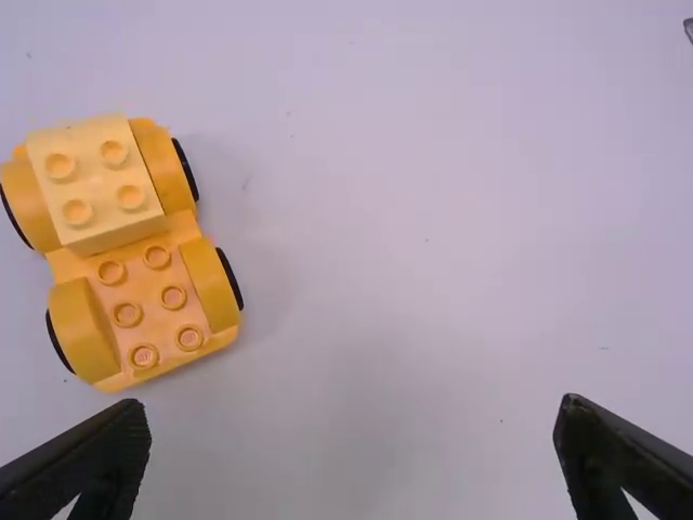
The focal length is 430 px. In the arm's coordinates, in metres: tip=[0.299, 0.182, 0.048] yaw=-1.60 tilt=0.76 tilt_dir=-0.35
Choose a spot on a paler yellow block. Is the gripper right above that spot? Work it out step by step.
Paler yellow block: at (95, 182)
Spot straight below the gripper: (291, 401)
Error right in the image ≈ -0.071 m
Error up in the image ≈ 0.070 m
Image right, in the arm's axes = (cos(yaw), sin(yaw)) = (cos(-1.60), sin(-1.60)) = (-0.029, -1.000)
Image up, in the arm's axes = (-sin(yaw), cos(yaw)) = (1.000, -0.029)
Move = error right · image right + error up · image up = -0.071 · (-0.029, -1.000) + 0.070 · (1.000, -0.029) = (0.072, 0.069) m
Goal = tip + move = (0.299, 0.182) + (0.072, 0.069) = (0.371, 0.251) m
Length of the move = √(0.072² + 0.069²) = 0.100 m
Lined up (within 0.02 m)? 0.100 ≥ 0.02, so no
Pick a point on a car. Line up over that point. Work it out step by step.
Car: at (131, 261)
Spot straight below the gripper: (291, 401)
Error right in the image ≈ -0.061 m
Error up in the image ≈ 0.049 m
Image right, in the arm's axes = (cos(yaw), sin(yaw)) = (cos(-1.60), sin(-1.60)) = (-0.029, -1.000)
Image up, in the arm's axes = (-sin(yaw), cos(yaw)) = (1.000, -0.029)
Move = error right · image right + error up · image up = -0.061 · (-0.029, -1.000) + 0.049 · (1.000, -0.029) = (0.051, 0.060) m
Goal = tip + move = (0.299, 0.182) + (0.051, 0.060) = (0.350, 0.242) m
Length of the move = √(0.051² + 0.060²) = 0.079 m
Lined up to begin with (within 0.02 m)? 0.079 ≥ 0.02, so no
